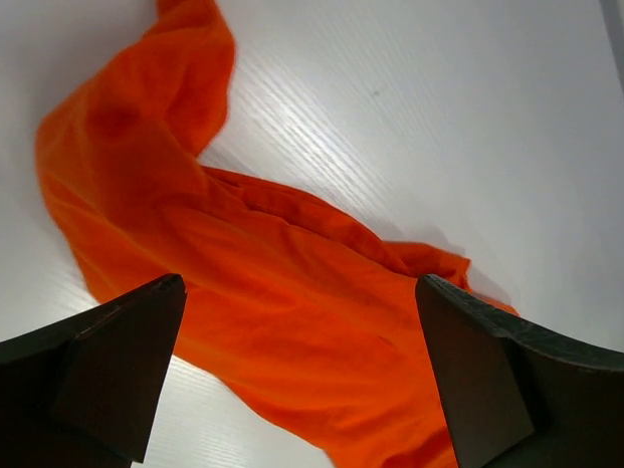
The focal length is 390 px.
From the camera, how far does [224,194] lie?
0.22 meters

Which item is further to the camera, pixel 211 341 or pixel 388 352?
pixel 388 352

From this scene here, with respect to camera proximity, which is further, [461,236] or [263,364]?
[461,236]

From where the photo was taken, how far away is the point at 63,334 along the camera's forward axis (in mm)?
87

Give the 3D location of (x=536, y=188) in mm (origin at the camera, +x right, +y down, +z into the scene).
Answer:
(207, -42, 359)

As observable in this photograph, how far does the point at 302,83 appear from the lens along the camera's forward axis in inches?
9.32

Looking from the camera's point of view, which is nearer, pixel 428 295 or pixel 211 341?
pixel 428 295

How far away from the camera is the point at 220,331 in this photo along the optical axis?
24.3cm

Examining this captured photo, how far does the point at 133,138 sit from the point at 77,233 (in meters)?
0.06

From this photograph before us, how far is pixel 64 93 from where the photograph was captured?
19.0cm

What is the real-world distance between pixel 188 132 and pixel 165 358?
108mm

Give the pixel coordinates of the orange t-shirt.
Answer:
[142, 193]

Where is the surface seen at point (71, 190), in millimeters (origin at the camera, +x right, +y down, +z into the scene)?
(-100, -18, 163)

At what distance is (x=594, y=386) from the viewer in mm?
56

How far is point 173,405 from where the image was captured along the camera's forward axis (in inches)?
10.91

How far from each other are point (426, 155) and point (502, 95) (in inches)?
3.17

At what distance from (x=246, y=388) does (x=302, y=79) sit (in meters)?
0.21

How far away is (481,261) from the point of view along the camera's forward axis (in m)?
0.36
